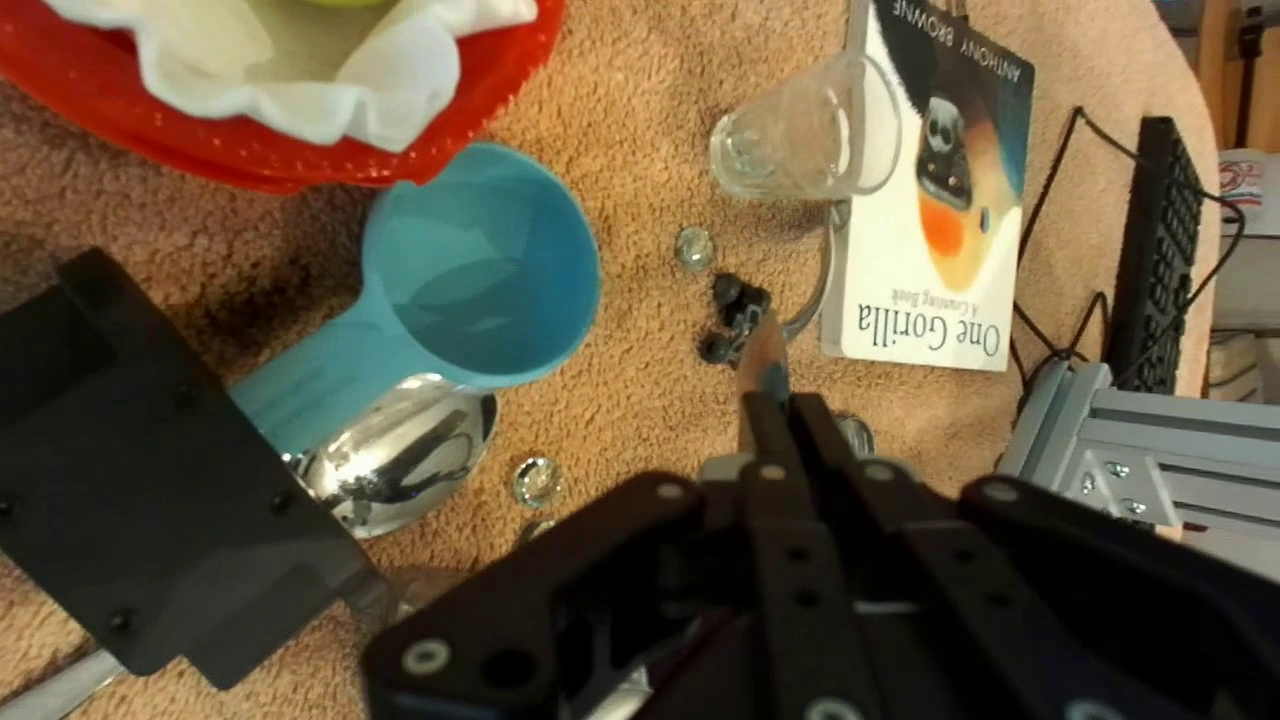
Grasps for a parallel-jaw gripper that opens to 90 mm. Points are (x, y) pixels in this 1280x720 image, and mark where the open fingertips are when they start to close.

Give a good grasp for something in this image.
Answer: [[786, 39], [819, 228]]

